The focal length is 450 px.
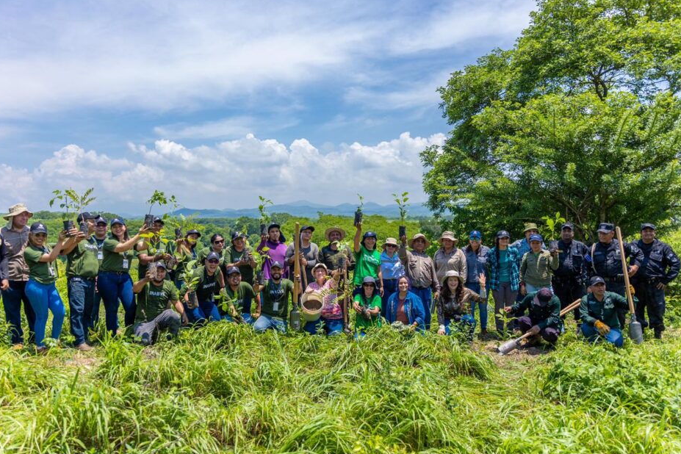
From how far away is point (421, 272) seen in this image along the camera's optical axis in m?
6.86

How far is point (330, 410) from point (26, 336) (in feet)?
14.1

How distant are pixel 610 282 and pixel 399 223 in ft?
49.1

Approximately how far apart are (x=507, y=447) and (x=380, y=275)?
364 centimetres

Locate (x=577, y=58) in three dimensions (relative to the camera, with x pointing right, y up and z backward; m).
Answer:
(7.20, 5.13, -13.82)

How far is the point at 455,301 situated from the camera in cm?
659

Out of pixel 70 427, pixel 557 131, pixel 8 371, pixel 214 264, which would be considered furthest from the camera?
pixel 557 131

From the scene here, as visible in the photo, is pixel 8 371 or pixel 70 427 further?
pixel 8 371

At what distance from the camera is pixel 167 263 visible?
6434 mm

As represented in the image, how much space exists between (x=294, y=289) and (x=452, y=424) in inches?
127

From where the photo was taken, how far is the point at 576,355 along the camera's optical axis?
5.10 m

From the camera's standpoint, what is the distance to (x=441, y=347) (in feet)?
18.2

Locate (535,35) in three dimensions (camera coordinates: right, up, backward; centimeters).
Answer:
(661, 650, -1538)

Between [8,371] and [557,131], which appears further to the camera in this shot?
[557,131]

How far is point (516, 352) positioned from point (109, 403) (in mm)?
5044

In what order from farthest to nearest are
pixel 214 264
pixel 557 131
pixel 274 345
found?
pixel 557 131 > pixel 214 264 > pixel 274 345

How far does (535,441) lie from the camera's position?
3416 millimetres

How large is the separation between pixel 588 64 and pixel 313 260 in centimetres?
1149

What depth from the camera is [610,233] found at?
6.97m

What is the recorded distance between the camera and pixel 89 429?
352cm

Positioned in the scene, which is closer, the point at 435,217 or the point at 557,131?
the point at 557,131

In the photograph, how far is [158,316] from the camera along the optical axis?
6088 mm

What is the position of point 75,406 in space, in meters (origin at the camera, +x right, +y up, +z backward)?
(-2.13, -1.44, -3.61)
